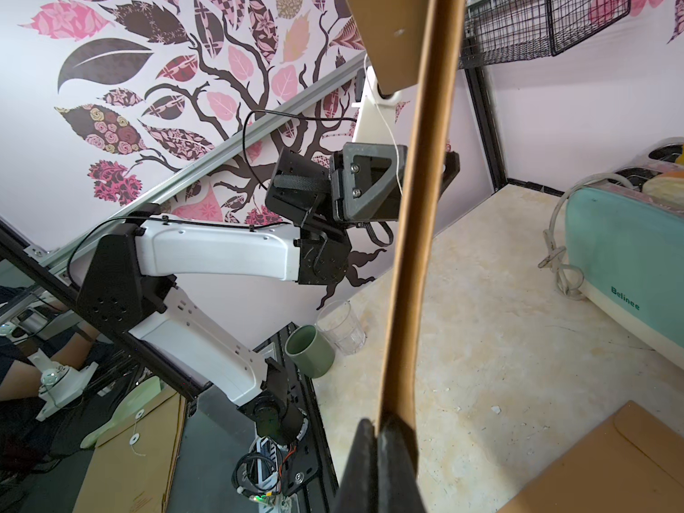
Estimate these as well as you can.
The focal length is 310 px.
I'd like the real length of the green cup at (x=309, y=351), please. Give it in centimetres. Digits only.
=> 11
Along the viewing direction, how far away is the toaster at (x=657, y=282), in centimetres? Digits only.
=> 37
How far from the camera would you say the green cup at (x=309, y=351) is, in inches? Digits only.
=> 25
